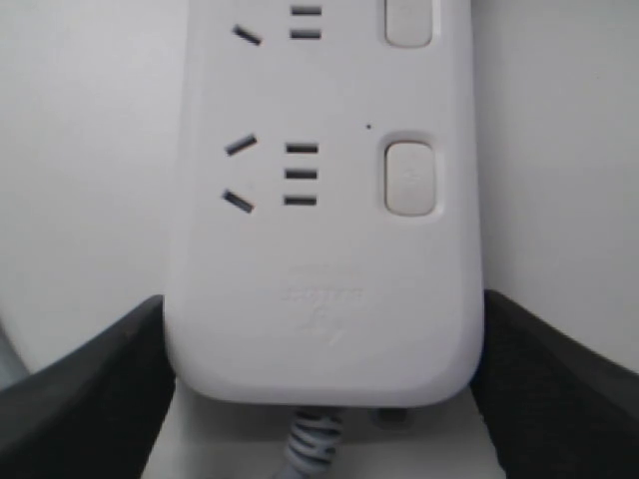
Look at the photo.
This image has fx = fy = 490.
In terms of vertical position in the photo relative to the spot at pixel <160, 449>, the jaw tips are further up.
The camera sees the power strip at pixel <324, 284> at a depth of 10.5cm.
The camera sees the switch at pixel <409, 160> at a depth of 11.2cm.
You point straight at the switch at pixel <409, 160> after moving 1.9cm right and 4.5cm up.
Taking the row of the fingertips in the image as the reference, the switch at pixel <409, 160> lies above it.
